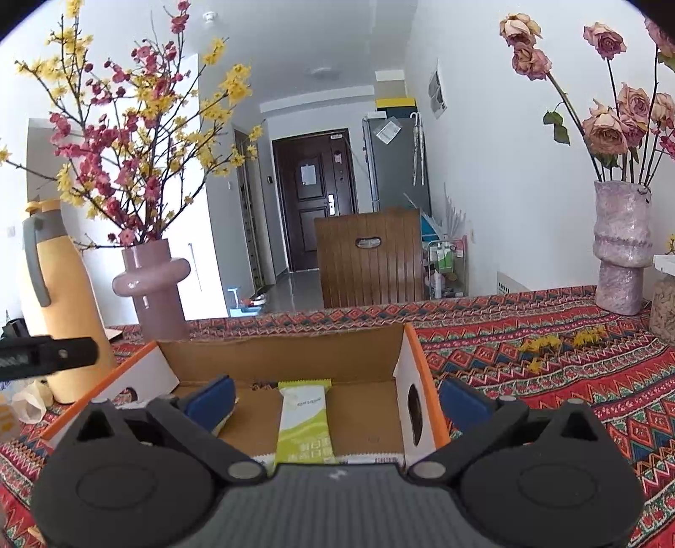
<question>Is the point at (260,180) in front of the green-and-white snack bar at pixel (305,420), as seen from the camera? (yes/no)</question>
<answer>No.</answer>
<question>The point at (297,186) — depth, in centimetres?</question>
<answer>454.6</answer>
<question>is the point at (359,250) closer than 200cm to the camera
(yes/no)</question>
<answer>Yes.</answer>
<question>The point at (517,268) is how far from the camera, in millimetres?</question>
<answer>1179</answer>
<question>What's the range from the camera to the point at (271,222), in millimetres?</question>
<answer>4120</answer>
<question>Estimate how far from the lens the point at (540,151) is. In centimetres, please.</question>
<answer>81.5</answer>
